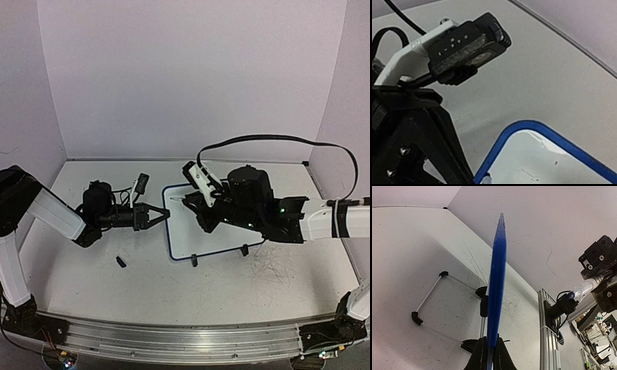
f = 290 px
sensor-to-surface at (406, 30) distance (cm)	58.2
the surface at (467, 76) depth (from camera) (cm)	20.8
line length the surface at (503, 172) to the surface at (406, 30) (cm)	47.6
viewer distance to the surface at (439, 20) (cm)	62.3
sensor-to-surface at (380, 116) distance (cm)	16.5
the surface at (465, 95) distance to camera (cm)	46.5
measured depth of the surface at (503, 172) (cm)	18.4
the surface at (398, 89) distance to camera (cm)	19.8
